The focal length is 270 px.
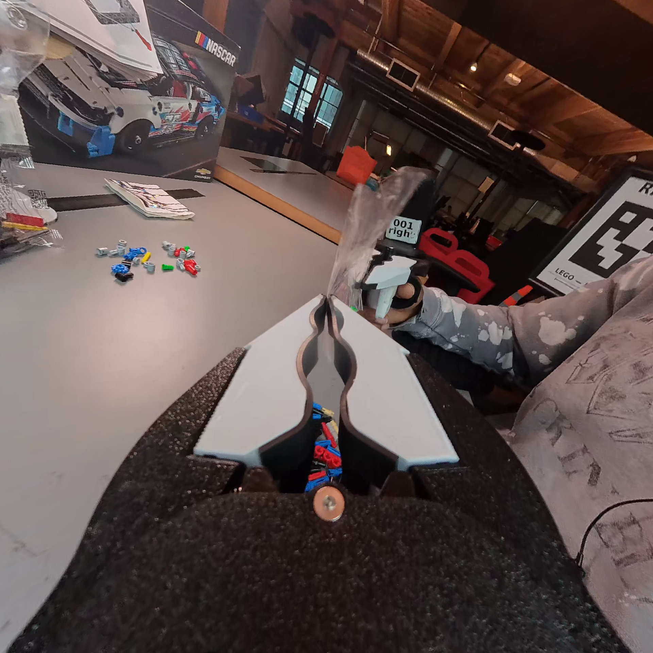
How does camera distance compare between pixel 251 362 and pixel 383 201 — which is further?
pixel 383 201

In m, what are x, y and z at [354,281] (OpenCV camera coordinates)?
(0.016, -0.025, 0.152)

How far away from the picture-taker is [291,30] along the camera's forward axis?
163.54 inches

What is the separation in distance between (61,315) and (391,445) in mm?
277

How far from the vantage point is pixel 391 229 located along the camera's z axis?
1.111 ft

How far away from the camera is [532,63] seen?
2.746 metres

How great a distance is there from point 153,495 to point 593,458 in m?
0.327

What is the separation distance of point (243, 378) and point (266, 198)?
0.714 metres

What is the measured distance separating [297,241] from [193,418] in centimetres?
57.5

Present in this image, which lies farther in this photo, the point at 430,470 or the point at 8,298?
the point at 8,298

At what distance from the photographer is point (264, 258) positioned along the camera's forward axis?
46.7 cm

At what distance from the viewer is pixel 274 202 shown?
698mm

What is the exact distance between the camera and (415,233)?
332 millimetres

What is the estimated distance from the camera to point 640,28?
96.79 inches

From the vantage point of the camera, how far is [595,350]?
0.940ft

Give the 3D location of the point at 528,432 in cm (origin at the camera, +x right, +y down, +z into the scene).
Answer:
(22.2, 11.7, 30.2)

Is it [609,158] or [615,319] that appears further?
[609,158]

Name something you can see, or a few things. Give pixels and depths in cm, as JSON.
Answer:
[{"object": "pins", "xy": [327, 449], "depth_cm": 22.6}, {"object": "folded booklet", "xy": [152, 201], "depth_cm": 42.3}, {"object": "grey table", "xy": [106, 335], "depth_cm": 22.3}]
